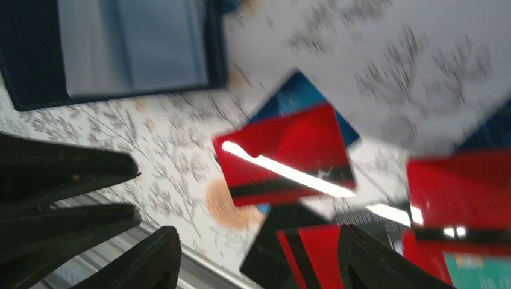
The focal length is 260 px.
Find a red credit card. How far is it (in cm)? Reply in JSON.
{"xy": [282, 156], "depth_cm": 16.2}
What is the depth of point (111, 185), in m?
0.122
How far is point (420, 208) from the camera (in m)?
0.133
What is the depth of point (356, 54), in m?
0.129
